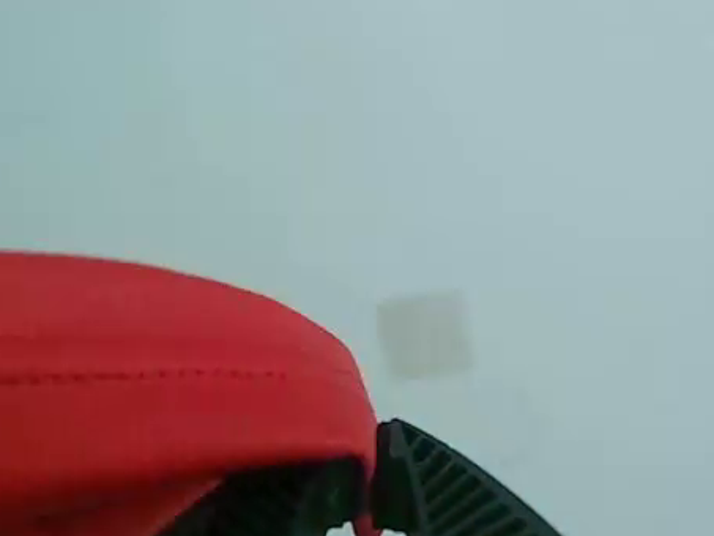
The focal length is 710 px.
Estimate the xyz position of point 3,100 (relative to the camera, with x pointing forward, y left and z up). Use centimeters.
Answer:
(50.0, 23.4, 11.1)

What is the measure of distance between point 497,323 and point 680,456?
16.8 centimetres

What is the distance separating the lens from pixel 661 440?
0.500 metres

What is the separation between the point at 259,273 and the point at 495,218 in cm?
17.0

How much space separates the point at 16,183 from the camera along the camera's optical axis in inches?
19.72

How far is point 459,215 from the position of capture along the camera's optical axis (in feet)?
1.630

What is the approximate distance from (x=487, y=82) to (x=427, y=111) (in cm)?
4.7

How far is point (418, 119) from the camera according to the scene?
49.5 centimetres

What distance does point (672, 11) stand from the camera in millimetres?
492

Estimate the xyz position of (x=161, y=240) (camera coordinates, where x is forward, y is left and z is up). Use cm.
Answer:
(50.1, 13.3, 1.9)

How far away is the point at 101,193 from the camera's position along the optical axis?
0.501 meters

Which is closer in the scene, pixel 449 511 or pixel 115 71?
pixel 449 511

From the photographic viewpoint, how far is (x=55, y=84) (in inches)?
19.65

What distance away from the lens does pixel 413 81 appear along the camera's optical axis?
49.3 centimetres

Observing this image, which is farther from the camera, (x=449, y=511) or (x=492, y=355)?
(x=492, y=355)

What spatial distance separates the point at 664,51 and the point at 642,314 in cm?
18.7

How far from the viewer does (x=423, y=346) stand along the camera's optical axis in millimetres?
499

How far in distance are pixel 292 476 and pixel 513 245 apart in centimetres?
40.8

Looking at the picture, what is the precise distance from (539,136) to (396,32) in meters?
0.122

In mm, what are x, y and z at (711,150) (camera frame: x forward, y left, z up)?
(495, -254, 84)

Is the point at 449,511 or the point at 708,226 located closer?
the point at 449,511
